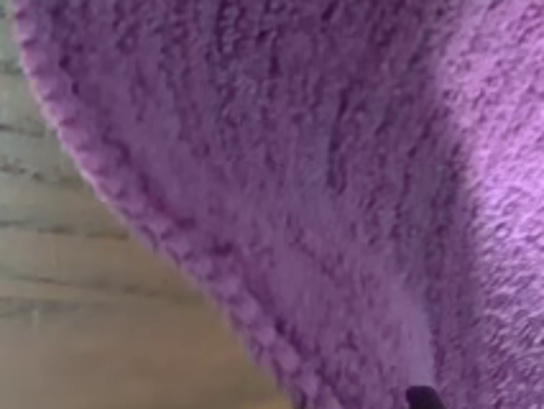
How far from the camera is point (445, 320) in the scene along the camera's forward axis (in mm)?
132

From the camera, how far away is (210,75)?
0.097 metres

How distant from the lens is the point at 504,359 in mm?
143

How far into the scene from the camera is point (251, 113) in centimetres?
10.2

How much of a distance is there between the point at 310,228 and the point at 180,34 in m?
0.031

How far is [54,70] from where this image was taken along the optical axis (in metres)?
0.086

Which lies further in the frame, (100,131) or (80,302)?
(80,302)

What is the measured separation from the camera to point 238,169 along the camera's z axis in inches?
3.94

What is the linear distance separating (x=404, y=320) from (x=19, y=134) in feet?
0.196

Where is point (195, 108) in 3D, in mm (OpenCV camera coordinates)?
(-8, -11, 96)

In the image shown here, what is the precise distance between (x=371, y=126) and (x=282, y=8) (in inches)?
0.90

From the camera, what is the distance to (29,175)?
114mm

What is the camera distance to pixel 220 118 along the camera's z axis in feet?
0.324

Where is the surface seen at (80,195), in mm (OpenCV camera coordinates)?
(-26, -2, 119)

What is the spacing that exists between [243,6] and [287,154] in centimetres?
2.0

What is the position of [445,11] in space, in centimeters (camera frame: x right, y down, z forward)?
(2.3, -2.5, 10.6)

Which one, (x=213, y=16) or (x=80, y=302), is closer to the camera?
(x=213, y=16)

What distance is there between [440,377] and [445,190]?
3.2 centimetres

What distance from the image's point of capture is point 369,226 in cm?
11.7

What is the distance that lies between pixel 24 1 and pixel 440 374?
87 millimetres
